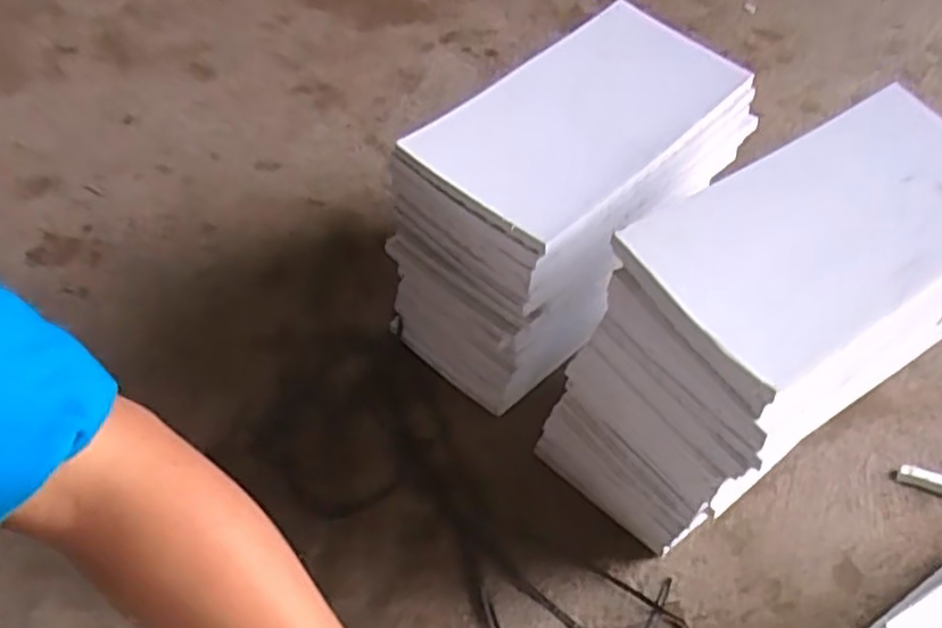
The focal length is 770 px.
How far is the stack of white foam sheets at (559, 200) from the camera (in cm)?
64.7
